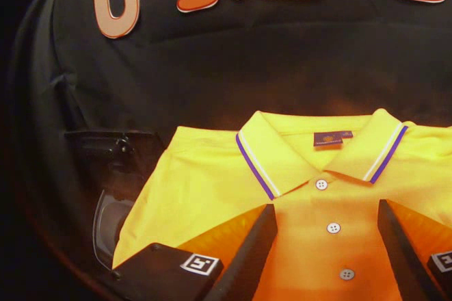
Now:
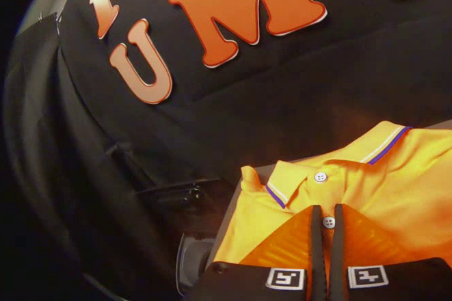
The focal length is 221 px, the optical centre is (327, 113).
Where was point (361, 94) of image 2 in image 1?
[322, 79]
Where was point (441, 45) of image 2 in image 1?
[420, 54]
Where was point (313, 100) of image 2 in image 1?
[272, 73]
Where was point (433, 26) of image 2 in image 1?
[420, 34]
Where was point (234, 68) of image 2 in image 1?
[205, 18]
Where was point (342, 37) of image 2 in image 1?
[327, 18]
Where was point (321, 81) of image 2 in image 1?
[287, 54]
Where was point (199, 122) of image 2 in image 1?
[150, 68]
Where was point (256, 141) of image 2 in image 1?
[201, 101]
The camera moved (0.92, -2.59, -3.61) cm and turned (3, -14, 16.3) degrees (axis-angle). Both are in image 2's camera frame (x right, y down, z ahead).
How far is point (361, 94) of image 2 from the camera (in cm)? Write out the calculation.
Match in image 1: (322, 79)
Lens distortion: too large to triangulate
Estimated depth ≈ 63.4 cm
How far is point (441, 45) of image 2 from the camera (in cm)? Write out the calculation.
Match in image 1: (420, 54)
Lens distortion: too large to triangulate
Estimated depth ≈ 53.8 cm
